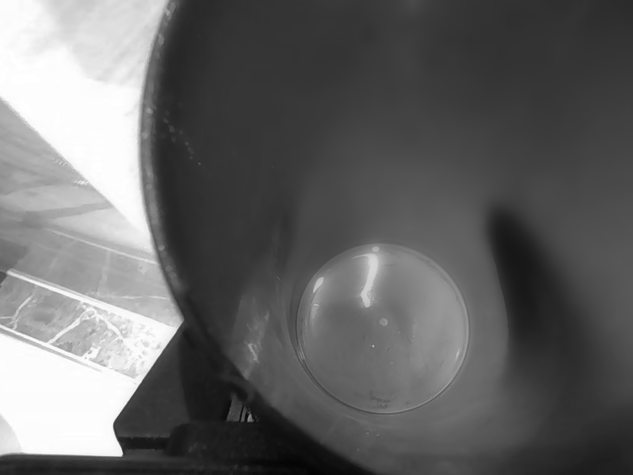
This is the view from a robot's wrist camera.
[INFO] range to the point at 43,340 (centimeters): 61
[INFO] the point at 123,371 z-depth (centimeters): 57
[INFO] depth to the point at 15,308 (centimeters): 64
